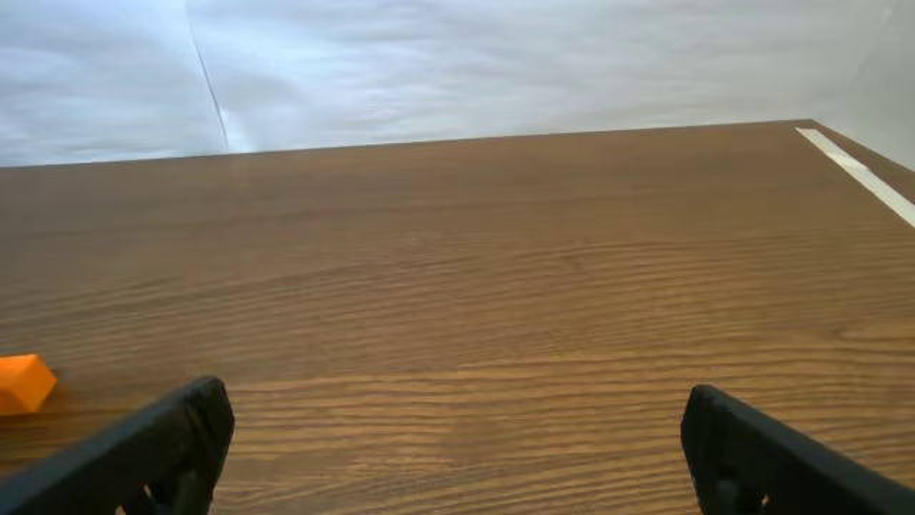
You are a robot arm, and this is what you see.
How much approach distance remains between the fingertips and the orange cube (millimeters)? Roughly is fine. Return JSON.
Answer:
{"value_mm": 146}
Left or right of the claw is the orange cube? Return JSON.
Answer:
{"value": "left"}
